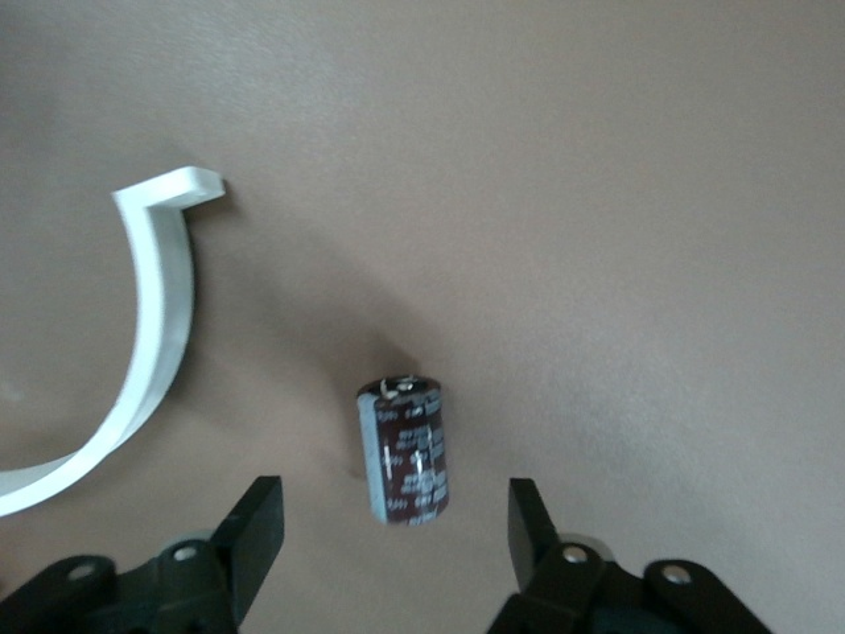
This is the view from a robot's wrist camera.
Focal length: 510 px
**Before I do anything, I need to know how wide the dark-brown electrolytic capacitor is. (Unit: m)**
~0.029 metres

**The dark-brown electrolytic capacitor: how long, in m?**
~0.052 metres

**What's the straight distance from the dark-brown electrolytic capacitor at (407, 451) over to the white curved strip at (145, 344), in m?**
~0.092 metres

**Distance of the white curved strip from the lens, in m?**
~0.163 metres

